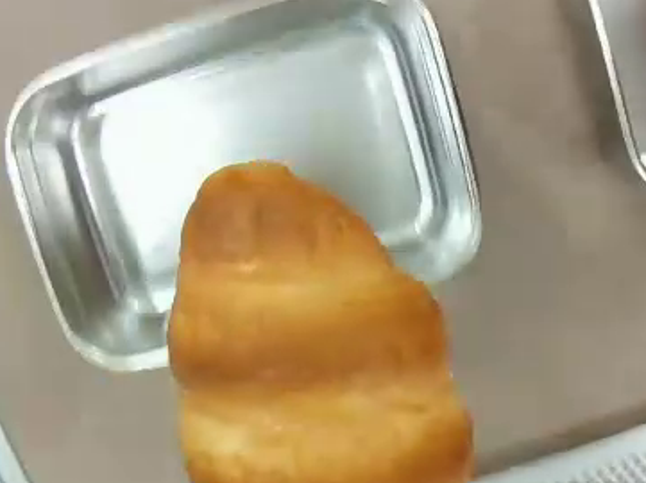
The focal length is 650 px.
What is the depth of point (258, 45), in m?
0.278
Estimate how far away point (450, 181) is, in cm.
27.6
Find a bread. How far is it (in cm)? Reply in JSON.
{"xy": [328, 449], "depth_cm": 9.1}
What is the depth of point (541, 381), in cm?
33.9
